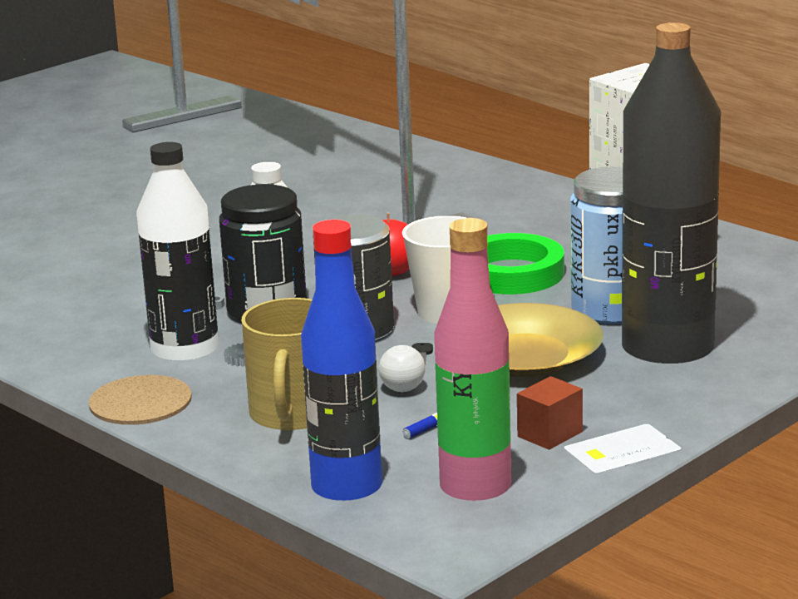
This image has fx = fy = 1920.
For the log: distance between the jar at (261, 246) and the bottle at (176, 260)?
A. 0.2 feet
B. 0.1 feet
C. 0.3 feet
=> C. 0.3 feet
Give me the depth of the bottle at (176, 260).
A. 3.0 feet
B. 23.2 feet
C. 11.7 feet
D. 5.9 feet
=> D. 5.9 feet
What's the camera-distance offset of point (87, 197) beyond the jar at (261, 246)?
A. 2.1 feet
B. 0.8 feet
C. 1.3 feet
=> C. 1.3 feet
Is the mug at (276, 363) more distant from the camera than 10 feet?
A. Yes
B. No
=> B. No
What distance separates point (559, 354) from the camera?
A. 5.9 feet
B. 3.2 feet
=> A. 5.9 feet
Point (721, 243) and point (666, 171): which one is nearer to the camera?
A. point (721, 243)
B. point (666, 171)
=> B. point (666, 171)
